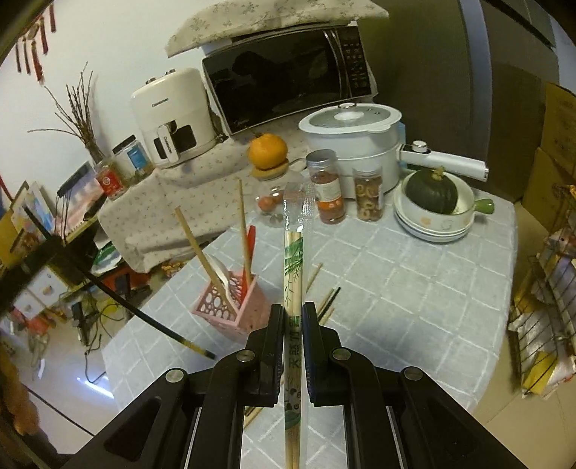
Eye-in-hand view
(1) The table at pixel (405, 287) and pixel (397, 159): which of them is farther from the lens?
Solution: Pixel (397, 159).
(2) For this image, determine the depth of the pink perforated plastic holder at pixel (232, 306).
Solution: ~12.5in.
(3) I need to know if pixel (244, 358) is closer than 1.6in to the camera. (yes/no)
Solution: No.
